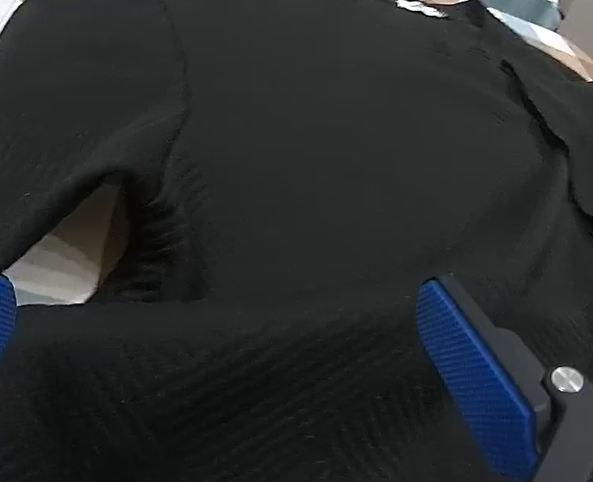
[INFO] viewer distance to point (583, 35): 34.3 inches
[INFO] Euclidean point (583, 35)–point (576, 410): 43.2 inches
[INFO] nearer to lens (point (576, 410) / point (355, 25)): point (576, 410)
